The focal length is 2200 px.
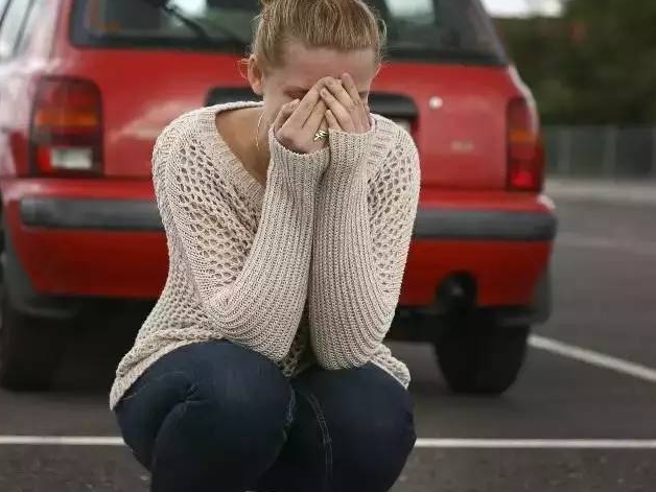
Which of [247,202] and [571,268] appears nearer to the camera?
[247,202]

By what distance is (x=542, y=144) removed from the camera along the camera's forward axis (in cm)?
806

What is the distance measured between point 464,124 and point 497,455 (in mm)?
1432

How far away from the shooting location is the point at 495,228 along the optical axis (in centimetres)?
750

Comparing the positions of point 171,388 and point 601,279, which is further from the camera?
point 601,279

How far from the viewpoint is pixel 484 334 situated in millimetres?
8066

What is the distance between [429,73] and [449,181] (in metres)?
0.39

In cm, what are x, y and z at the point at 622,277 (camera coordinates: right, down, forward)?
(207, 22, 1556)

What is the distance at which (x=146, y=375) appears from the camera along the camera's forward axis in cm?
417

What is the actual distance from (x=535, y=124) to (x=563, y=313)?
4.23 meters

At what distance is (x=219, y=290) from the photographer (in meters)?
4.04

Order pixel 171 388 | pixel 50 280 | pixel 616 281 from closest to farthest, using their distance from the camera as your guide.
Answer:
1. pixel 171 388
2. pixel 50 280
3. pixel 616 281

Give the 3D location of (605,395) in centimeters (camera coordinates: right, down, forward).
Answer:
(103, 55, 822)

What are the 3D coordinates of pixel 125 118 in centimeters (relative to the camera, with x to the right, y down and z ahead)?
(-67, -42, 732)

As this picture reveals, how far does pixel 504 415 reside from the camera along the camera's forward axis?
758 cm

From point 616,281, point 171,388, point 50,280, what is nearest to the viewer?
point 171,388

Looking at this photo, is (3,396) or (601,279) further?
(601,279)

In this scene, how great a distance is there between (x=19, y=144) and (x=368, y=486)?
361cm

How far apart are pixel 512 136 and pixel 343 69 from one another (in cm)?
379

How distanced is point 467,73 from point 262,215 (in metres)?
3.79

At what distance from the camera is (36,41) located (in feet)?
25.7

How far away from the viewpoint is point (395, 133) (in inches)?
167

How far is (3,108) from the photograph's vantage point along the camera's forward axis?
7895mm
